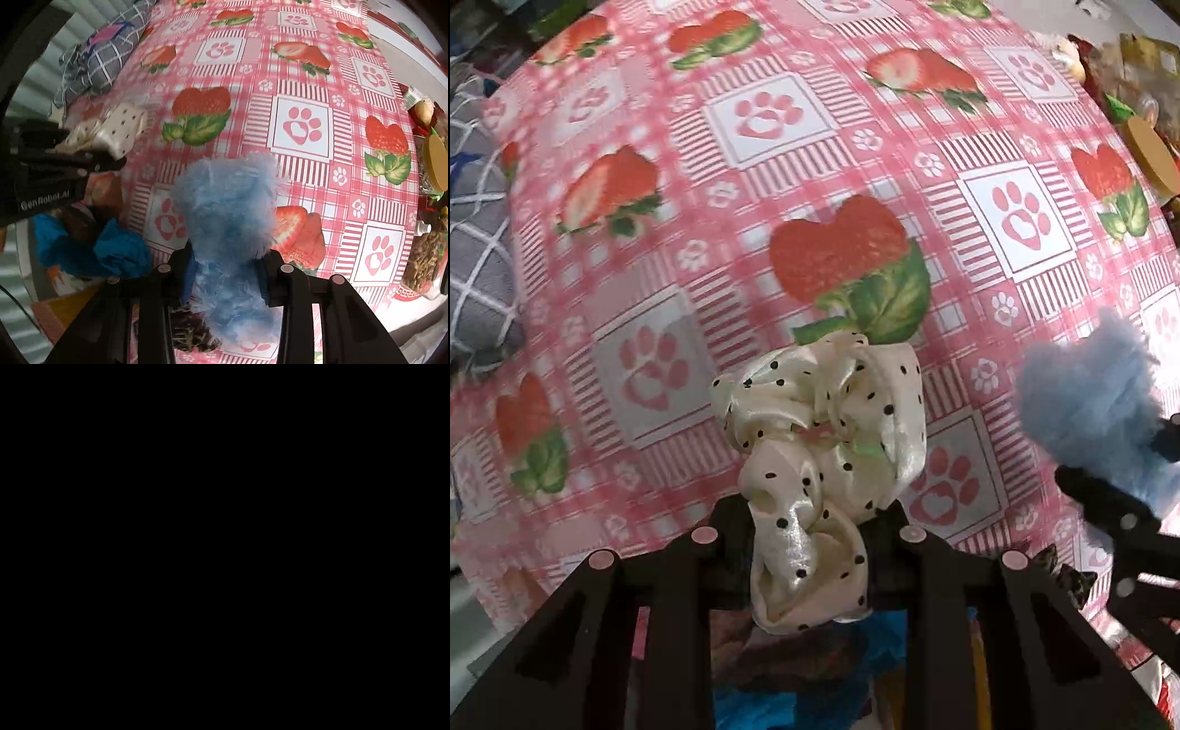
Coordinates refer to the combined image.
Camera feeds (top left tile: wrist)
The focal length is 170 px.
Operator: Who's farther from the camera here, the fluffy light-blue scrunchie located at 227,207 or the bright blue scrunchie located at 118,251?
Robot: The bright blue scrunchie.
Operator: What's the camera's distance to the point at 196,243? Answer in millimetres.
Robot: Roughly 100 mm.
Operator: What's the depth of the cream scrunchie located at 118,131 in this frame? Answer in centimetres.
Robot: Roughly 13.9 cm.
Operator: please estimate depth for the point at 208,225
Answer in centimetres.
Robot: Roughly 10.0 cm.
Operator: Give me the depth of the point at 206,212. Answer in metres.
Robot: Roughly 0.101 m.
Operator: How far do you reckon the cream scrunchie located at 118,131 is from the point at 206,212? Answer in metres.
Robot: Roughly 0.125 m.
